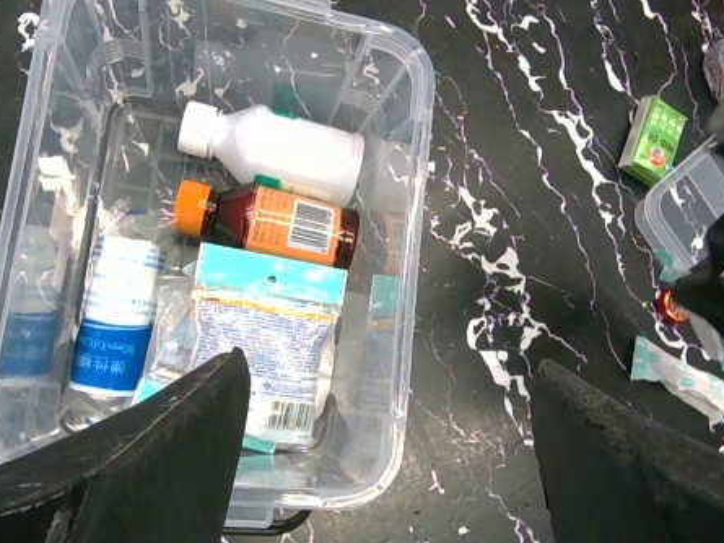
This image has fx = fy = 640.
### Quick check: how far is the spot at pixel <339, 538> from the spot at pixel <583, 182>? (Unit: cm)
29.1 cm.

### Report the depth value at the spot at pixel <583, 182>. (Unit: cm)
45.1 cm.

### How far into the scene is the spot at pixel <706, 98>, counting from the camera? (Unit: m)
0.494 m.

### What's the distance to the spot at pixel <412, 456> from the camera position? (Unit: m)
0.389 m.

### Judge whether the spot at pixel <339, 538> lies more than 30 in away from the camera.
No.

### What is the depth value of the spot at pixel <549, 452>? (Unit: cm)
12.5 cm.

